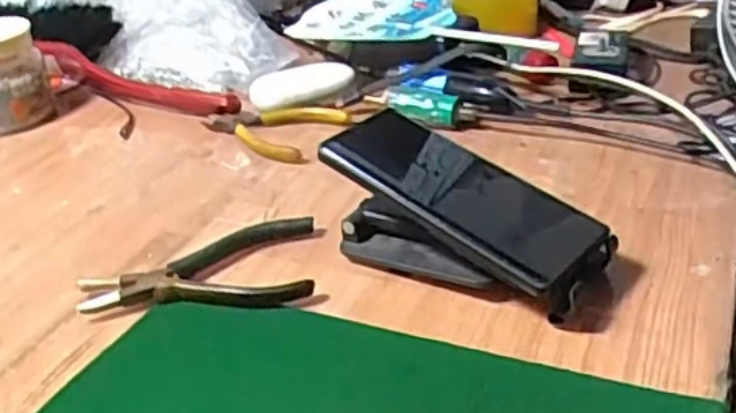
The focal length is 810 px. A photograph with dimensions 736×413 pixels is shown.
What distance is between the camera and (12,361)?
44.5 centimetres

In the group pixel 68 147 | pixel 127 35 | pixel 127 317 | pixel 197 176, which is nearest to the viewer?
pixel 127 317

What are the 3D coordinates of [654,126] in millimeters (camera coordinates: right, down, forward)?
(207, -58, 591)

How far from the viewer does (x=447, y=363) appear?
0.414m

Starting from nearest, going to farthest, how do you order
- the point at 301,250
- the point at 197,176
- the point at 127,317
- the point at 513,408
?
the point at 513,408 < the point at 127,317 < the point at 301,250 < the point at 197,176

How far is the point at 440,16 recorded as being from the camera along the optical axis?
28.42 inches

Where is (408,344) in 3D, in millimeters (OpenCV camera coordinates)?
(21, 73, 429)

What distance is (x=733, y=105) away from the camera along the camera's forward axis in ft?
1.949

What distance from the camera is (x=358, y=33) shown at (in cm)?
73.6

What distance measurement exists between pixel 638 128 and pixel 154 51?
0.454 metres

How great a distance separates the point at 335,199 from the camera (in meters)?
0.546

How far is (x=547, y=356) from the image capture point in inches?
16.15

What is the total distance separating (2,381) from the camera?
0.431 metres

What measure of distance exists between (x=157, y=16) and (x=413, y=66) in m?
0.292

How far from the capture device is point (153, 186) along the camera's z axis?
0.610 metres

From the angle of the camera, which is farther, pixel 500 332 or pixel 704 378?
pixel 500 332

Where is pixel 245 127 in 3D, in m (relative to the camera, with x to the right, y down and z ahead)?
(-0.101, -0.065, 0.663)

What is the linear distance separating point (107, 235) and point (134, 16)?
13.71 inches

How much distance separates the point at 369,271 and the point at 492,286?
0.265 ft

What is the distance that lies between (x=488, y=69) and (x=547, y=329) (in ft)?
1.036

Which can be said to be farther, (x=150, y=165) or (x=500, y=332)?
(x=150, y=165)

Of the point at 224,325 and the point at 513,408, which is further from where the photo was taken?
the point at 224,325

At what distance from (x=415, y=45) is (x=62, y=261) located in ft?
1.086
